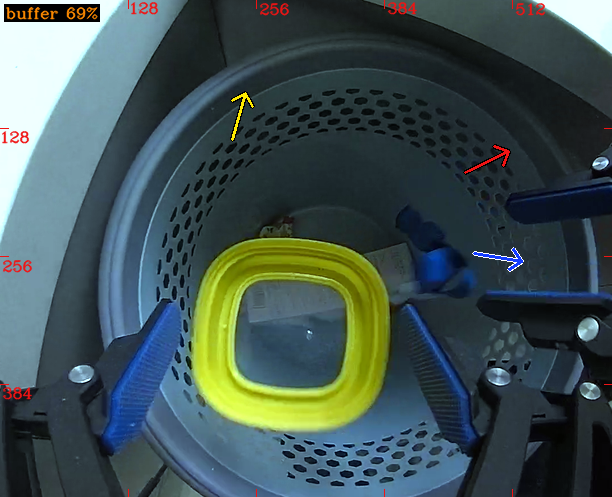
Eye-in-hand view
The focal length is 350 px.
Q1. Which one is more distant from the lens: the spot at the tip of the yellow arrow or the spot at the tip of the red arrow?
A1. the spot at the tip of the red arrow

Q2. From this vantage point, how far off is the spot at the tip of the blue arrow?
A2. roughly 21cm

